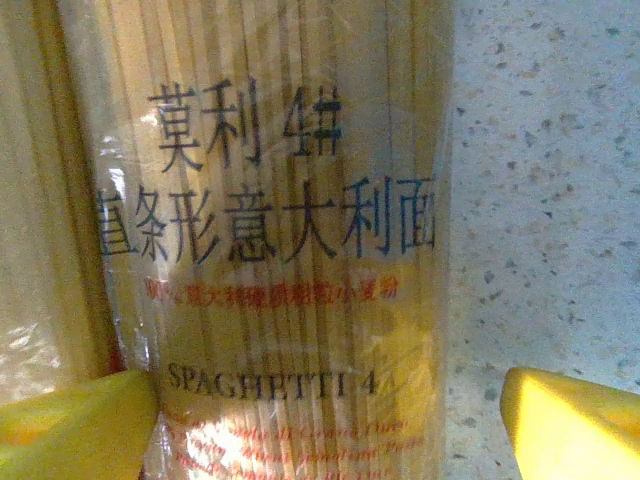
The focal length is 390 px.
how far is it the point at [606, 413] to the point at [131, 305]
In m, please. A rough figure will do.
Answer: 0.09 meters
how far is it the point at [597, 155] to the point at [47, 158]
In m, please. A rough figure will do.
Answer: 0.12 meters
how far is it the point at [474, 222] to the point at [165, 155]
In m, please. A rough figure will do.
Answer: 0.07 meters
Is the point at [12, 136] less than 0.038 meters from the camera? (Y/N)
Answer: N
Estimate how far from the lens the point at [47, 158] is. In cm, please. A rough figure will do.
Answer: 8 centimeters
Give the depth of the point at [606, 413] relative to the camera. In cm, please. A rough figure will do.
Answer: 7 centimeters
